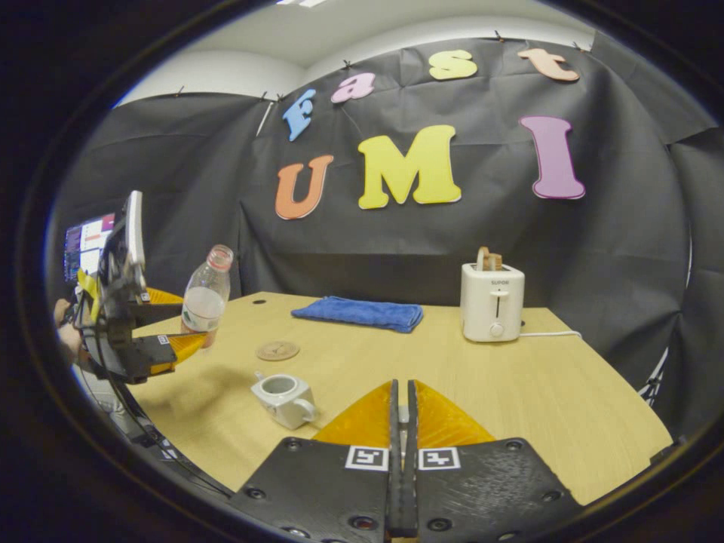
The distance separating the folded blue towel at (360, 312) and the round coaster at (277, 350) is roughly 25.9 centimeters.
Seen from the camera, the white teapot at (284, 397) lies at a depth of 22.2 centimeters.
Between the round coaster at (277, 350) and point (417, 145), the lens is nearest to the round coaster at (277, 350).
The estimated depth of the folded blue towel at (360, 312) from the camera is 64.1 centimeters.
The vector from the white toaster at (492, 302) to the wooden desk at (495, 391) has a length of 21.0 centimeters.
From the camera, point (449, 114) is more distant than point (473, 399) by 33.8 centimeters.
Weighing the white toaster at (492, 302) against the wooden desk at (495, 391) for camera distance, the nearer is the wooden desk.
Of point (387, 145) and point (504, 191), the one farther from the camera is point (387, 145).
